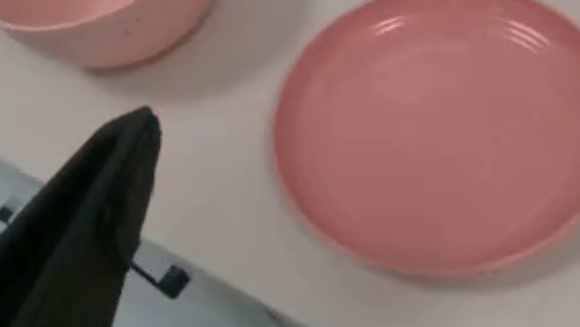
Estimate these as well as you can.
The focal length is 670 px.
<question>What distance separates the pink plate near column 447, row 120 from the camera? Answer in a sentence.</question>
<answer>The pink plate near column 447, row 120 has a depth from the camera of 334 millimeters.</answer>
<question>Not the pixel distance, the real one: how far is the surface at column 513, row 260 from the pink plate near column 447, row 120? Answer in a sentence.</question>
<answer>The straight-line distance between the surface at column 513, row 260 and the pink plate near column 447, row 120 is 86 millimeters.</answer>
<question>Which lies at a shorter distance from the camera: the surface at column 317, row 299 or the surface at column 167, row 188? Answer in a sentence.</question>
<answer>The surface at column 317, row 299 and the surface at column 167, row 188 differ in depth, and the closer of them is the surface at column 317, row 299.</answer>
